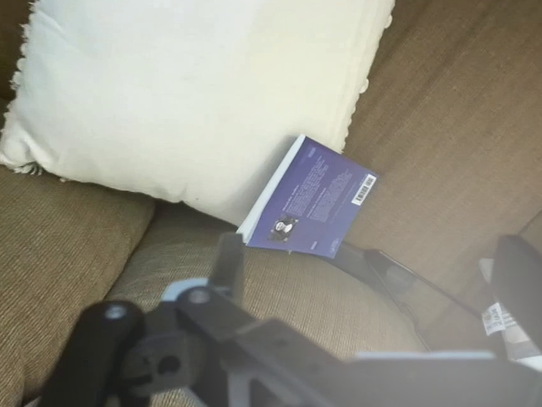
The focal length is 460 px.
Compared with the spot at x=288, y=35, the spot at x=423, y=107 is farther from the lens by 5.7 in.
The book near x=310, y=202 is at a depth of 24.8 in.
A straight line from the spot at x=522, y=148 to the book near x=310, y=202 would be 13.5 in long.
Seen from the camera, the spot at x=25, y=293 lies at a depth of 19.5 in.
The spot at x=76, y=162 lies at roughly 22.4 in from the camera.
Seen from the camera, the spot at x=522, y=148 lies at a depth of 27.4 in.
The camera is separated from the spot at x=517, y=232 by 29.5 in.
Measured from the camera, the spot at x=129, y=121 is 21.5 in away.
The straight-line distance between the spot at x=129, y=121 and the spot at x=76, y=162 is 3.4 in.
